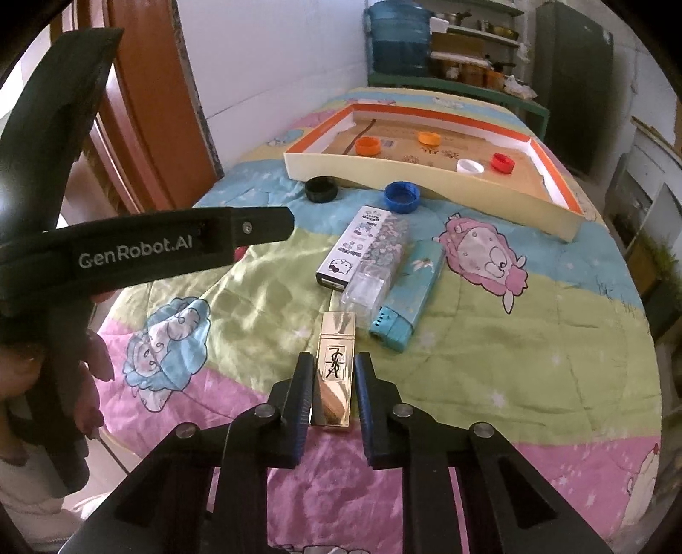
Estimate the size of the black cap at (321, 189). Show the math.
Actual span ≈ 3.1 cm
Edge pixels: (304, 189), (338, 189)
Apparent span = 338 - 304 = 34 px
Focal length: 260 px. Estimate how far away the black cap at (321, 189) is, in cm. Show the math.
Distance = focal length · actual span / apparent span = 260 · 3.1 / 34 = 23.7 cm
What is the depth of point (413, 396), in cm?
12.2
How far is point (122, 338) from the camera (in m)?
0.154
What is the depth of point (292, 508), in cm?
9.1
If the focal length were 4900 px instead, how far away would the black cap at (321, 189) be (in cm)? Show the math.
Distance = focal length · actual span / apparent span = 4900 · 3.1 / 34 = 446.8 cm
